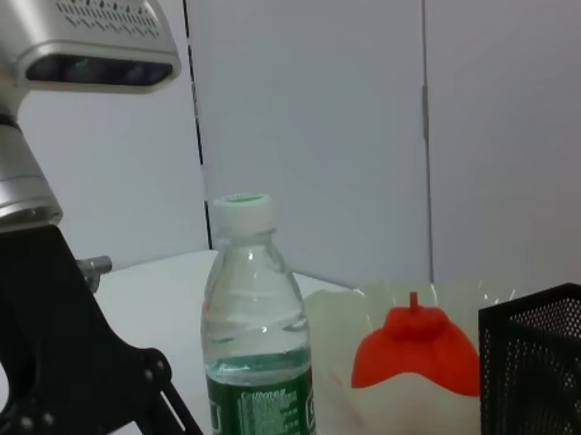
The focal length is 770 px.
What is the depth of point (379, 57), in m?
0.729
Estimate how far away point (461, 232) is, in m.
0.691
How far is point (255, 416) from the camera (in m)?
0.417
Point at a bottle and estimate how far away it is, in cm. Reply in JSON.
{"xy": [254, 320], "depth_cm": 41.0}
